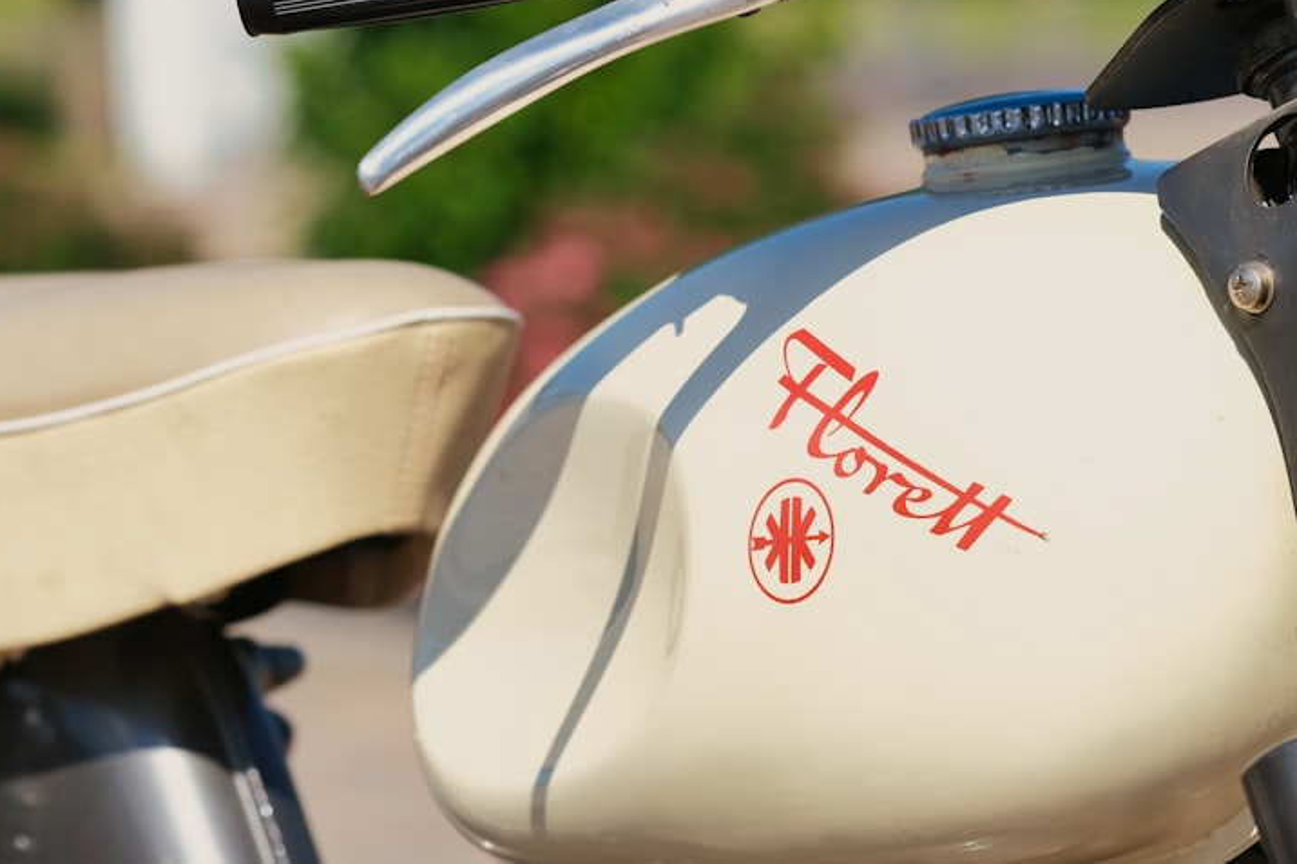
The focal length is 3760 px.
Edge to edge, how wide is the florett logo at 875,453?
approximately 0.10 m
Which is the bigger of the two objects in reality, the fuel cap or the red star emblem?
the fuel cap
